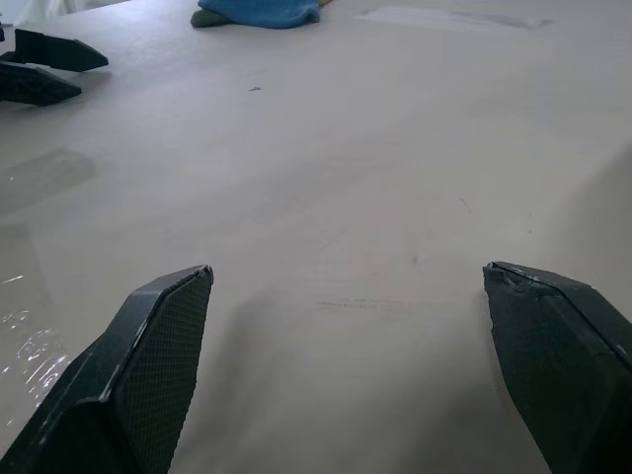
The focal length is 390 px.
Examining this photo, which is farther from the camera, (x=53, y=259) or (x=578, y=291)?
(x=53, y=259)

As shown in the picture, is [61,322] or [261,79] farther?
[261,79]

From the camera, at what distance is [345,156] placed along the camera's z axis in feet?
0.585

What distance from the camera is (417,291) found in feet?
0.385

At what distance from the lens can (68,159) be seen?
8.64 inches

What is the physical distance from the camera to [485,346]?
101mm

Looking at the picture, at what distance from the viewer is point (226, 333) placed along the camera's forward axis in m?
0.115

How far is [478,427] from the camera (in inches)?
3.34

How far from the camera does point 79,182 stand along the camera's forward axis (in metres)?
0.198

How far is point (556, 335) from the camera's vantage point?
0.068 metres

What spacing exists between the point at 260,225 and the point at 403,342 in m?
0.070

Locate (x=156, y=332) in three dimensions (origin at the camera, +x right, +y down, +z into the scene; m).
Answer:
(-0.027, 0.017, 0.068)

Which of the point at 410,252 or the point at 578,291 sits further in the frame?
the point at 410,252

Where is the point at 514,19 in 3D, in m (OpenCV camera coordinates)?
(0.171, -0.182, 0.318)

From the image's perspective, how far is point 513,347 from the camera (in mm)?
82

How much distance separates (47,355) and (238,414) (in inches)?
2.64

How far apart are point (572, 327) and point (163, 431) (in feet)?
0.239

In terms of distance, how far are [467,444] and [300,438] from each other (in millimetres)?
37

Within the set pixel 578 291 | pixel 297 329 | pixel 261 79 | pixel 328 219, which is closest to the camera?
pixel 578 291

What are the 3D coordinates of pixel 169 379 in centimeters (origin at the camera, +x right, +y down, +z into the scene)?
(-2.6, 2.6, 7.1)

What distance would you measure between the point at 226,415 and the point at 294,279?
46 millimetres

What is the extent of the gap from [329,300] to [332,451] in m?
0.044

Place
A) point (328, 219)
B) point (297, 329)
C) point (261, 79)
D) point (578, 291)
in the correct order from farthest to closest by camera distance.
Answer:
point (261, 79), point (328, 219), point (297, 329), point (578, 291)
